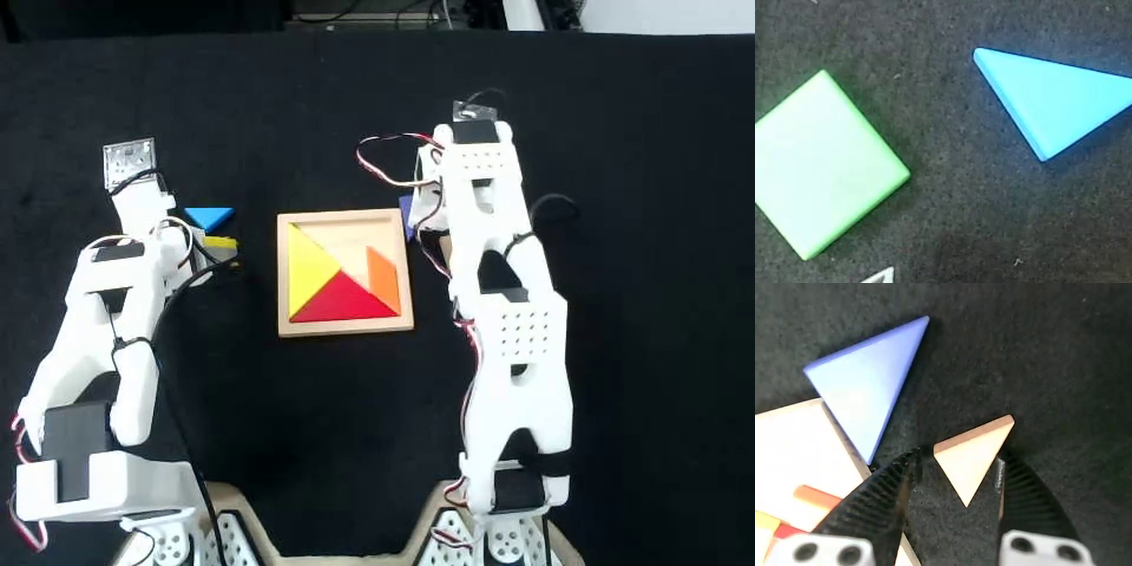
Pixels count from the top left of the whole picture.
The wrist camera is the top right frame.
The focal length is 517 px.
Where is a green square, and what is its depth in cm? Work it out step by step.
Location: (812, 163)
Opposite edges: (770, 111), (859, 219)
Apparent span = √((859 − 770)² + (219 − 111)²) = 140 px
True span ≈ 3.6 cm
Distance from the camera = focal length × true span ÷ apparent span = 517 × 3.6 ÷ 140 = 13.3 cm
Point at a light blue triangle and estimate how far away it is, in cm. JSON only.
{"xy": [1059, 103], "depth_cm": 13.3}
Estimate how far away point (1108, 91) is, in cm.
13.4
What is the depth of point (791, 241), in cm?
13.1
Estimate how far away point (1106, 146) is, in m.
0.142
